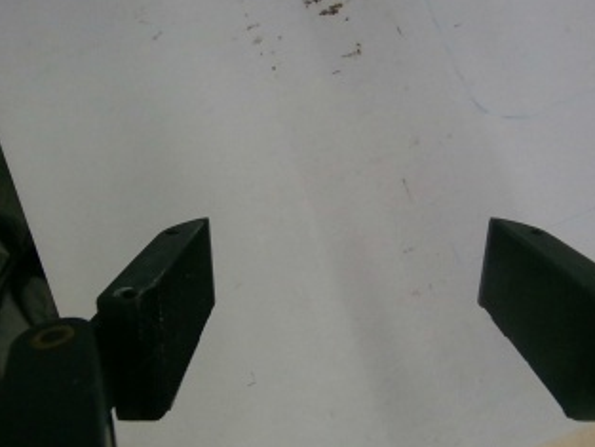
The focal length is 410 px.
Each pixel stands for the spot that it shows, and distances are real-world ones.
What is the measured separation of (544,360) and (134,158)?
25.8 cm

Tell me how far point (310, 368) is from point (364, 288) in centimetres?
6.0

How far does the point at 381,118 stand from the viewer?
0.883 ft

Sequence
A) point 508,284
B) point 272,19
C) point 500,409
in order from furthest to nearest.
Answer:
point 272,19, point 500,409, point 508,284

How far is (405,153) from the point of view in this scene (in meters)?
0.267

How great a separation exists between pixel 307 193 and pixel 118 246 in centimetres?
12.6

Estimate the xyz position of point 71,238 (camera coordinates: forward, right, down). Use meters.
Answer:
(0.270, -0.146, 0.010)

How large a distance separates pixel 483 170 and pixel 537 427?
6.50 inches

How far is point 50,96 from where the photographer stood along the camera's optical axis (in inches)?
10.91

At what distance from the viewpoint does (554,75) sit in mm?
267

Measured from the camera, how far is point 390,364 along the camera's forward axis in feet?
0.848

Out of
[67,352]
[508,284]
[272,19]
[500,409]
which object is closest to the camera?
[67,352]

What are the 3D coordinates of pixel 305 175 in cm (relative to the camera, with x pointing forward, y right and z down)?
(26.8, 0.5, -3.1)

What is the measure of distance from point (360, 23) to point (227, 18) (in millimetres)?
89

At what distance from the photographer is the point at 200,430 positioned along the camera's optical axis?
0.259m

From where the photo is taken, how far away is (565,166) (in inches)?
10.37

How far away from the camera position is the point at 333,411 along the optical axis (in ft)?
0.845

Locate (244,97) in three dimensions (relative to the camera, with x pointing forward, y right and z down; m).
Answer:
(0.273, -0.035, -0.083)

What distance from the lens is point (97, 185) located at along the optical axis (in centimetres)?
27.2

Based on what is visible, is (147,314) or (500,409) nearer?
(147,314)

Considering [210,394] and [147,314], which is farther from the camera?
[210,394]

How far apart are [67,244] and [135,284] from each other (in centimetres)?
23.2

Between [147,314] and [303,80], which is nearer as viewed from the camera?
[147,314]
